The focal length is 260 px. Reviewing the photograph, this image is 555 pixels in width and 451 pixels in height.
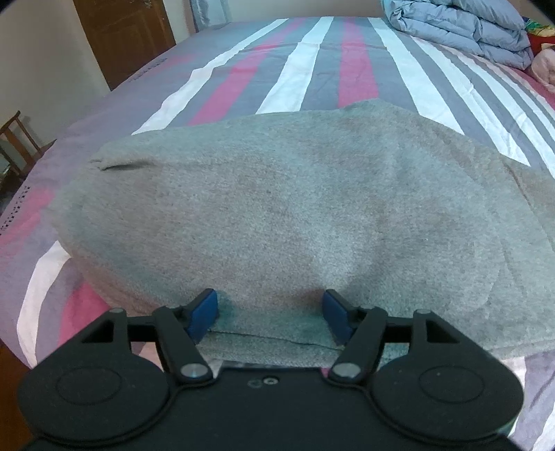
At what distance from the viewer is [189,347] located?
6.9cm

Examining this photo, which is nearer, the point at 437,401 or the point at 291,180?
the point at 437,401

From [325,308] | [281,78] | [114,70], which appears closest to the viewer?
[325,308]

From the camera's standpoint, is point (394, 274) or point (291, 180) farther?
point (291, 180)

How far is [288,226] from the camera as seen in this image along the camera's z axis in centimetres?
17.1

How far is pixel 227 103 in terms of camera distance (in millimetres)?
320

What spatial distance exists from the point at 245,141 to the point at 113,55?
2.250 meters

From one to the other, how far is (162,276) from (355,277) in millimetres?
122

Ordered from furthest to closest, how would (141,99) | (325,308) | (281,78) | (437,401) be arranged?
(141,99), (281,78), (325,308), (437,401)

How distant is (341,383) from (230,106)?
13.49 inches

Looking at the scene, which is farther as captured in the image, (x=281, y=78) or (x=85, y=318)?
(x=281, y=78)

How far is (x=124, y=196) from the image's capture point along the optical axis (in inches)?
7.35

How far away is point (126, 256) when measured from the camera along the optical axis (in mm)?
160

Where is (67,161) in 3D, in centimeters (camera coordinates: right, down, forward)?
(-36.3, -13.3, 33.7)

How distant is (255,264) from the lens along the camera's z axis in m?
0.160

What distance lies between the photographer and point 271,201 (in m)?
0.181

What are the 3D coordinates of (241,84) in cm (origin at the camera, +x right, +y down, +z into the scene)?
(-4.5, -24.2, 35.7)

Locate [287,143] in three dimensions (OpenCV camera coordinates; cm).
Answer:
(1.5, -8.1, 21.5)

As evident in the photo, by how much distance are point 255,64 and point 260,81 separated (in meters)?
0.106

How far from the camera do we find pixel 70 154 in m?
0.352

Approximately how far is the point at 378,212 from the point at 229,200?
10.8 cm

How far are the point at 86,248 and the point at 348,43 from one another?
0.629 m

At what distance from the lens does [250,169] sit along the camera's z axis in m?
0.193
